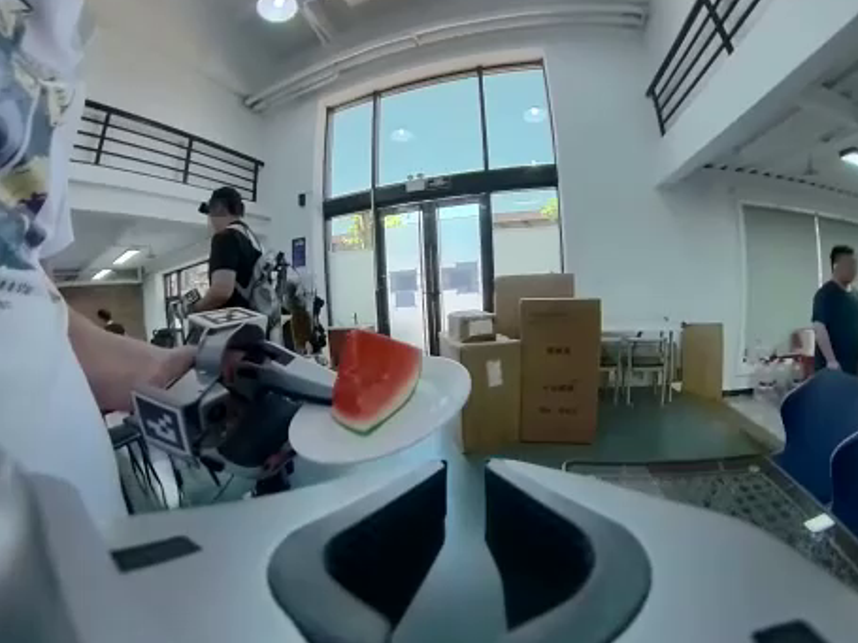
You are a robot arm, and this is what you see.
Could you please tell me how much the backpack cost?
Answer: Sorry, the photo can't show its price.
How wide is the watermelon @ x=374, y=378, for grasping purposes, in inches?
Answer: around 2.3 in
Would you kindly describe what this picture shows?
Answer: A hand-held gripper holds a slice of watermelon by a white plate in a bright, high-ceilinged room with cardboard boxes, tall glass doors and a few people.
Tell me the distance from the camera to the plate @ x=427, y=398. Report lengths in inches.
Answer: around 8.3 in
